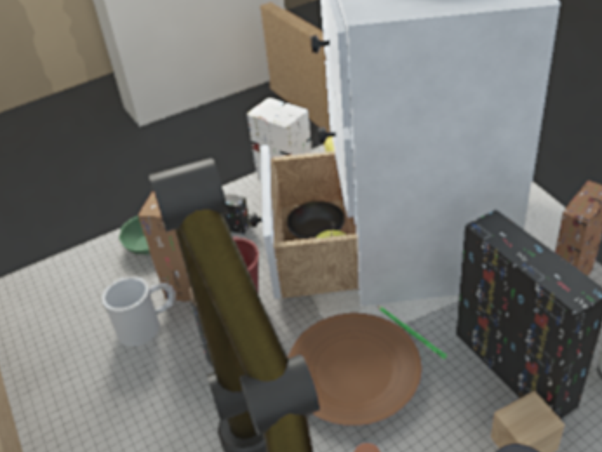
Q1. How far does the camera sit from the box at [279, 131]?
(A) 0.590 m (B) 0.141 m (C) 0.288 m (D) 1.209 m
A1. D

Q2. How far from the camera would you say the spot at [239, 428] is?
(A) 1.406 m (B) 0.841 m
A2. B

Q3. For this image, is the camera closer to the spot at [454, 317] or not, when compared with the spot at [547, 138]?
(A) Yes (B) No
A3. A

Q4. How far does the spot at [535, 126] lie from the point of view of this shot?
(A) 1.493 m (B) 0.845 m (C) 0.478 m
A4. B

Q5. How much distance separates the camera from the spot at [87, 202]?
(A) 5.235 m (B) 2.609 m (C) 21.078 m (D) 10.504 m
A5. B

